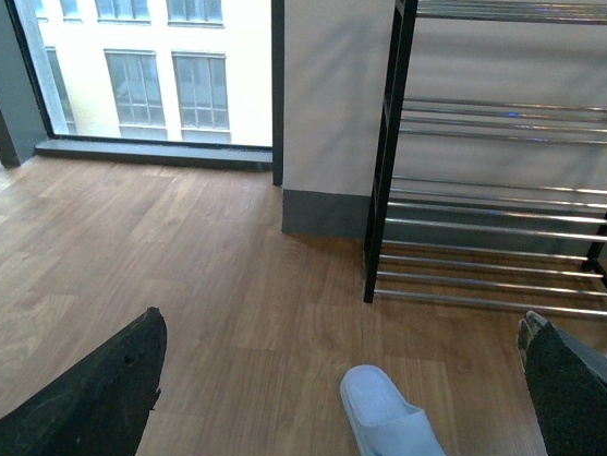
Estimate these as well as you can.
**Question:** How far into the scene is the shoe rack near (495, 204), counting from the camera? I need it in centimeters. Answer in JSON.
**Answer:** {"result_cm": 92.5}

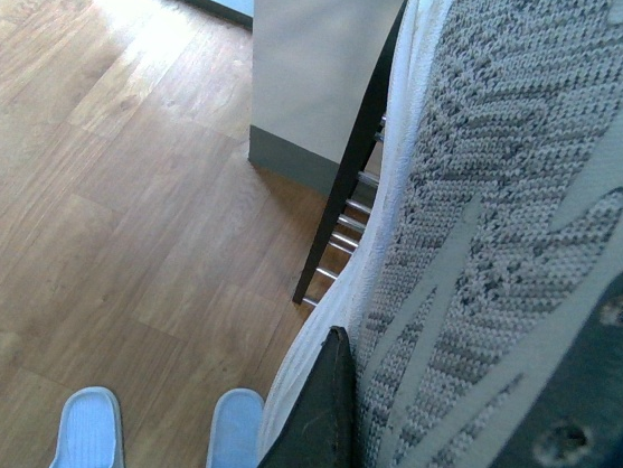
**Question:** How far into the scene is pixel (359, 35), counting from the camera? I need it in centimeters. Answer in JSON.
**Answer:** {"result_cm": 48.8}

